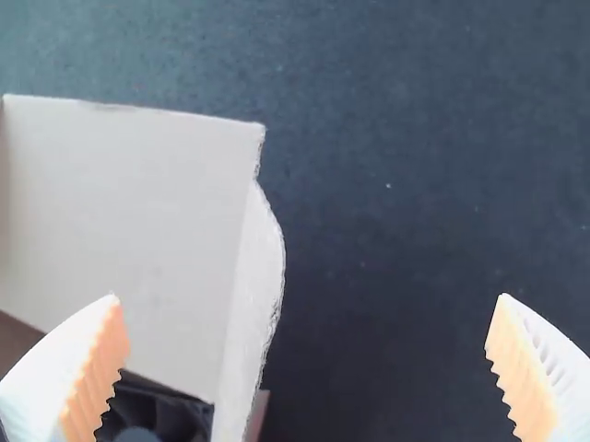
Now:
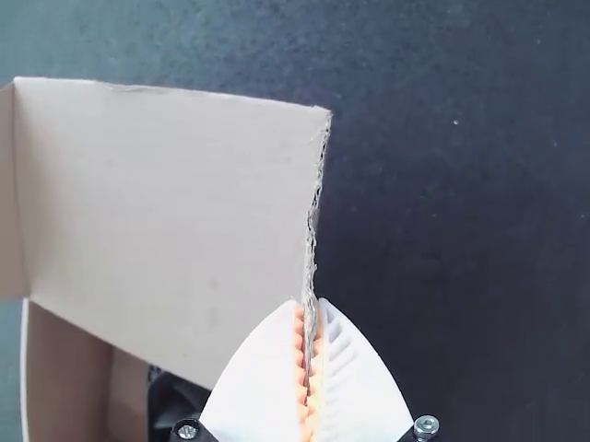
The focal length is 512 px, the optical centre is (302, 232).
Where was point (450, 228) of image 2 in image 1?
[380, 276]
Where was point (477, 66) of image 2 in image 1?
[414, 138]
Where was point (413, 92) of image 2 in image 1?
[355, 158]
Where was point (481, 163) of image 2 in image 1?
[411, 220]
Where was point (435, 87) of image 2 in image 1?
[375, 155]
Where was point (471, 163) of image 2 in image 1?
[402, 220]
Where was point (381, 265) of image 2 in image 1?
[317, 306]
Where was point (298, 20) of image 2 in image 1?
[260, 89]
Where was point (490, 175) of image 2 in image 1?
[419, 231]
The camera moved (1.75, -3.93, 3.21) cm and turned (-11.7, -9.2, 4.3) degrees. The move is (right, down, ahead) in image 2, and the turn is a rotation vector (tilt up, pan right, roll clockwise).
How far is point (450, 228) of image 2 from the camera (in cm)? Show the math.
In image 1: (380, 276)
Lens distortion: too large to triangulate
Depth ≈ 26.8 cm
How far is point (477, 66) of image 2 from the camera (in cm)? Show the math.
In image 1: (414, 138)
Lens distortion: too large to triangulate
Depth ≈ 26.5 cm
